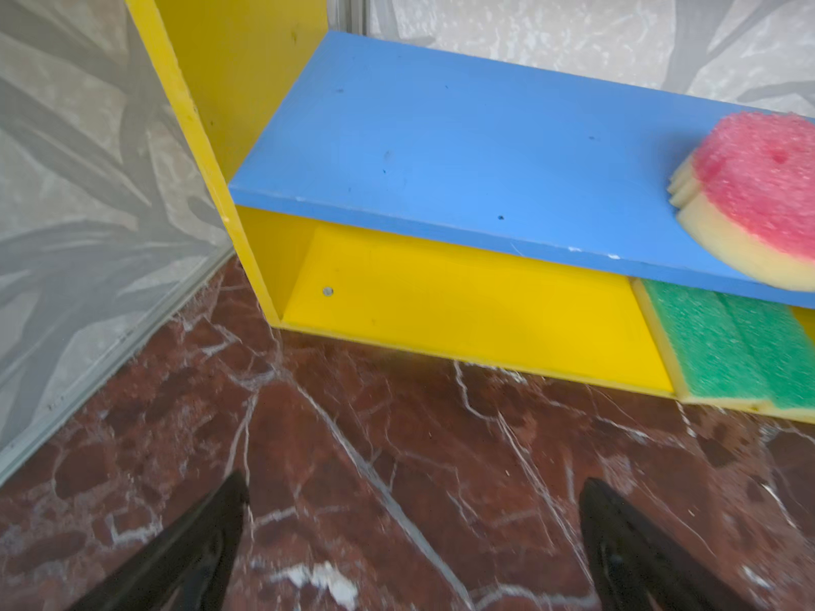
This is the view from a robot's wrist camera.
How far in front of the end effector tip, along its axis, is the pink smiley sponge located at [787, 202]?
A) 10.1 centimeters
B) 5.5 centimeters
A
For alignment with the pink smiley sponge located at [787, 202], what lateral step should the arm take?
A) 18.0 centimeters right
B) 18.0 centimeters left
A
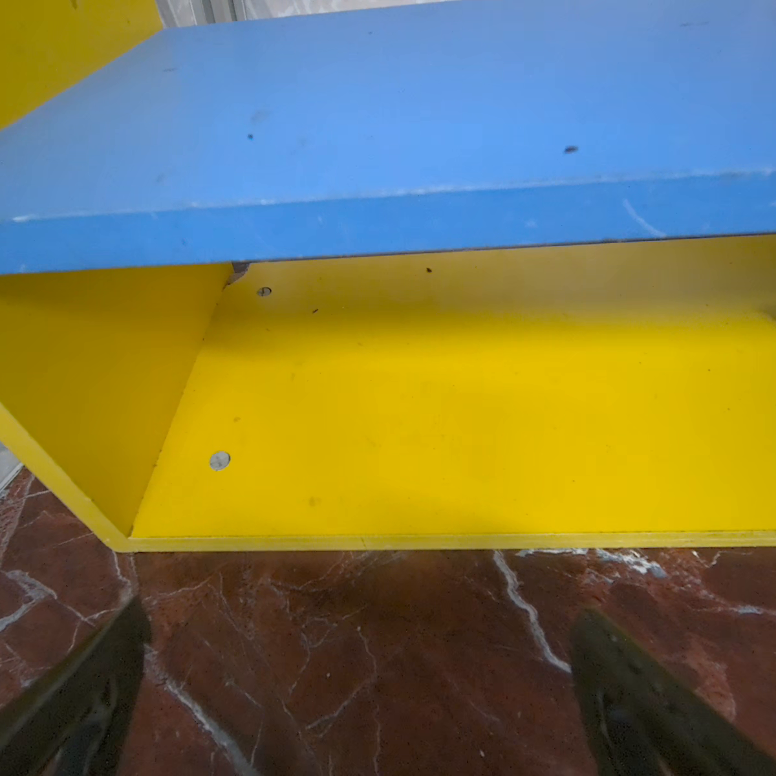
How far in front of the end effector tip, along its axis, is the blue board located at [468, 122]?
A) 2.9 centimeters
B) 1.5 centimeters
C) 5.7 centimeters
C
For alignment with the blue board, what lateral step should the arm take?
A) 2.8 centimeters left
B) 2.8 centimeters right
B
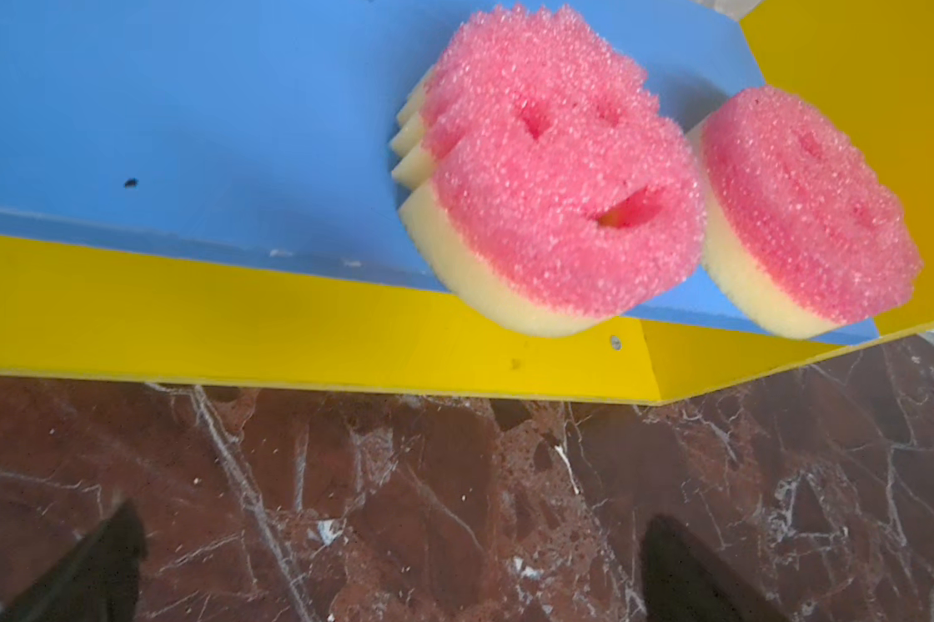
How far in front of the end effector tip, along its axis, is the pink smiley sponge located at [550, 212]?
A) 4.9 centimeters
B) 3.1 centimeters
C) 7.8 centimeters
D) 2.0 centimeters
C
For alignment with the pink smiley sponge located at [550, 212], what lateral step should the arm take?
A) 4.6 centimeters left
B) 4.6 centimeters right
B
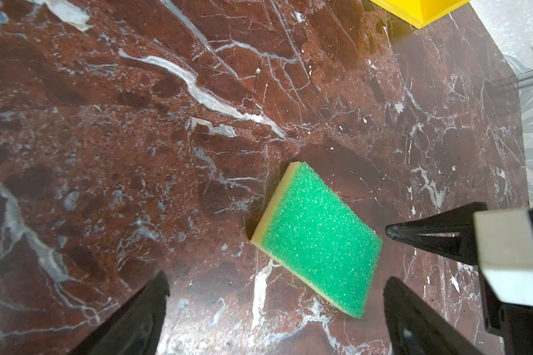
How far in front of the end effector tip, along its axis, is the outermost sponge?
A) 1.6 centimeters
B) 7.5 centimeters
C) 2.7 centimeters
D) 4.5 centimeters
B
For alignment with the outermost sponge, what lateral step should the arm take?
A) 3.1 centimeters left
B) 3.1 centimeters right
B
